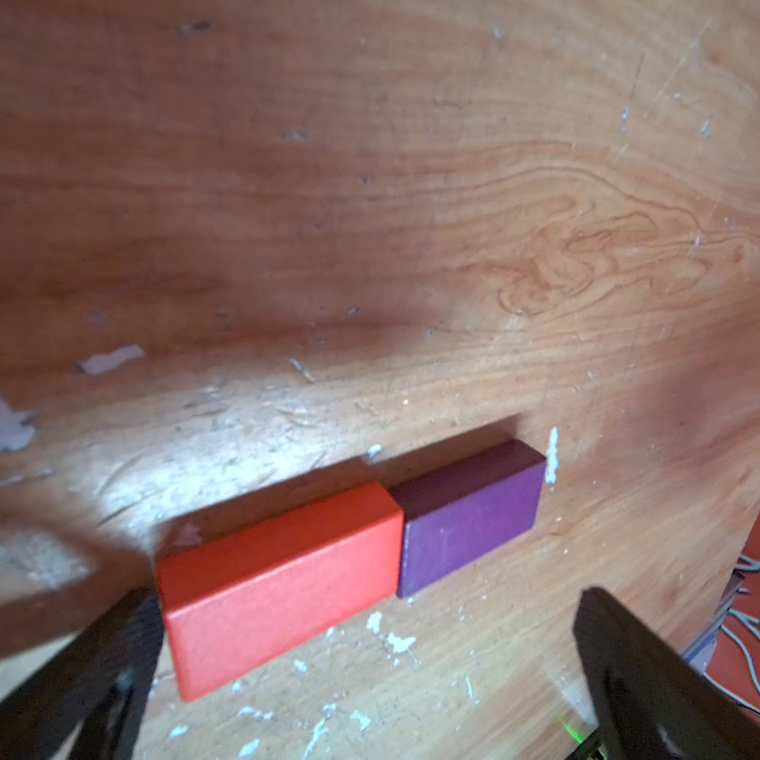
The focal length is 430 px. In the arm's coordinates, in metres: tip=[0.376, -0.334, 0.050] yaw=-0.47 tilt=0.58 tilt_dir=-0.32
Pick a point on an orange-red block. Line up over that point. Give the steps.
Orange-red block: at (277, 581)
Going straight down, the gripper lands at: (335, 567)
Error right in the image ~ -0.014 m
Error up in the image ~ 0.004 m
Image right, in the arm's axes = (cos(yaw), sin(yaw)) = (cos(-0.47), sin(-0.47)) = (0.892, -0.453)
Image up, in the arm's axes = (-sin(yaw), cos(yaw)) = (0.453, 0.892)
Move = error right * image right + error up * image up = -0.014 * (0.892, -0.453) + 0.004 * (0.453, 0.892) = (-0.011, 0.010) m
Goal = tip + move = (0.376, -0.334) + (-0.011, 0.010) = (0.365, -0.324) m
Distance to move = sqrt((-0.011)**2 + 0.010**2) = 0.015 m
Already lined up (within 0.02 m)? 0.015 < 0.02, so yes
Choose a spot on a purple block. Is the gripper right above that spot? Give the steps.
Purple block: at (470, 505)
Going straight down, the gripper lands at: (335, 567)
Error right in the image ~ 0.047 m
Error up in the image ~ -0.002 m
Image right, in the arm's axes = (cos(yaw), sin(yaw)) = (cos(-0.47), sin(-0.47)) = (0.892, -0.453)
Image up, in the arm's axes = (-sin(yaw), cos(yaw)) = (0.453, 0.892)
Move = error right * image right + error up * image up = 0.047 * (0.892, -0.453) + (-0.002) * (0.453, 0.892) = (0.041, -0.023) m
Goal = tip + move = (0.376, -0.334) + (0.041, -0.023) = (0.417, -0.357) m
Distance to move = sqrt(0.041**2 + (-0.023)**2) = 0.047 m
Lined up (within 0.02 m)? 0.047 >= 0.02, so no
